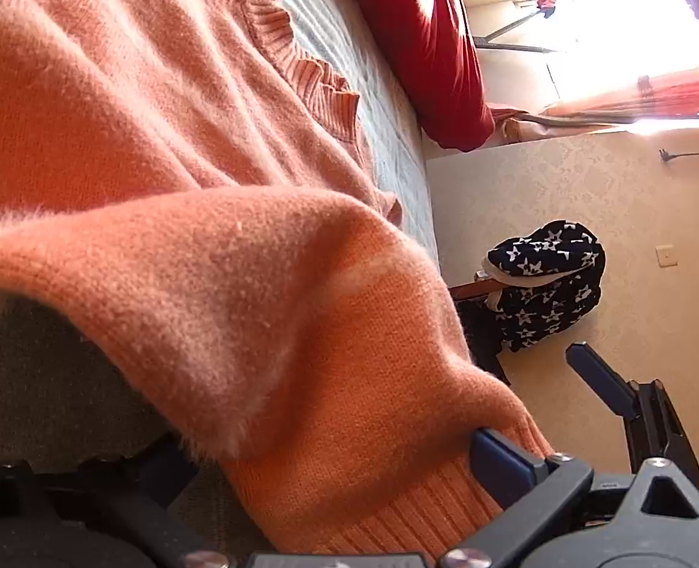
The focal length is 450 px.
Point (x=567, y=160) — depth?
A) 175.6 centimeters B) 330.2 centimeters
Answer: A
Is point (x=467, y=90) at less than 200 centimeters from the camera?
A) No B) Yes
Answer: B
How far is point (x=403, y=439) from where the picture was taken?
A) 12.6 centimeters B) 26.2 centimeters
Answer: A
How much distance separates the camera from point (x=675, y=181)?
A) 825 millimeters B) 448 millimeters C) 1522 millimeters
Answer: C
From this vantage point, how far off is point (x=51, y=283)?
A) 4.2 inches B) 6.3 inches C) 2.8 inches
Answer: C
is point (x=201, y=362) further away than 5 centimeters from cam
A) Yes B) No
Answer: A
